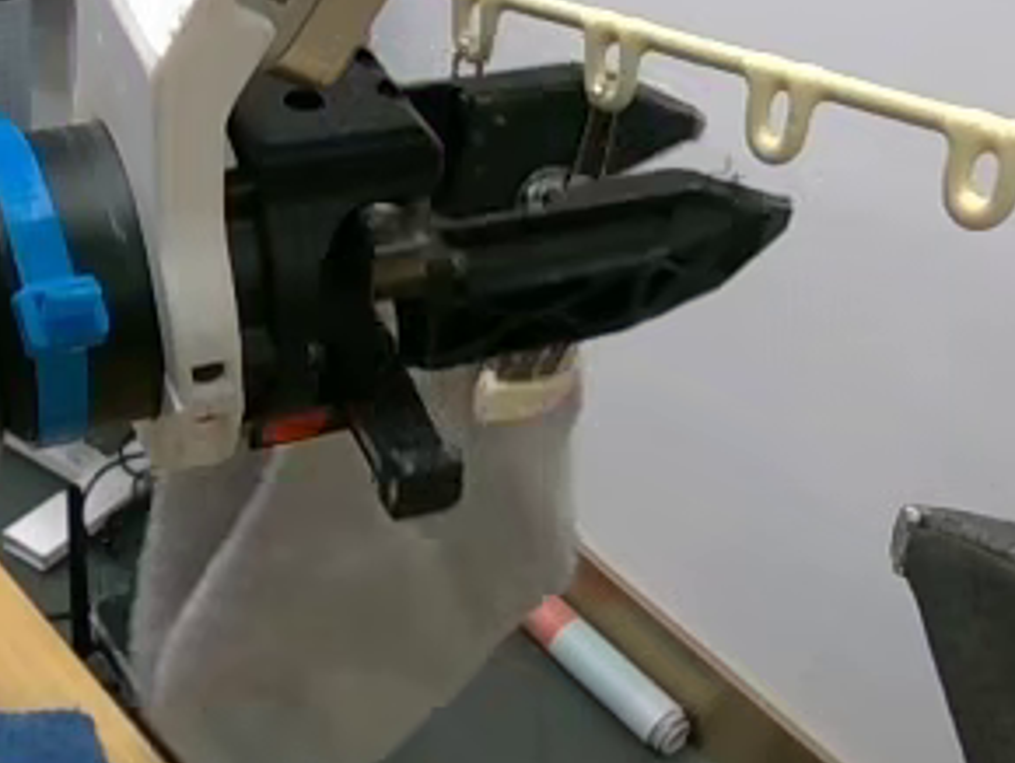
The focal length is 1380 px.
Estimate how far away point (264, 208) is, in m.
0.205
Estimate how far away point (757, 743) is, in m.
1.264
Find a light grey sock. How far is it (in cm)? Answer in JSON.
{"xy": [355, 586], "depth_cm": 31.5}
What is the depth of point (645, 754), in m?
1.320
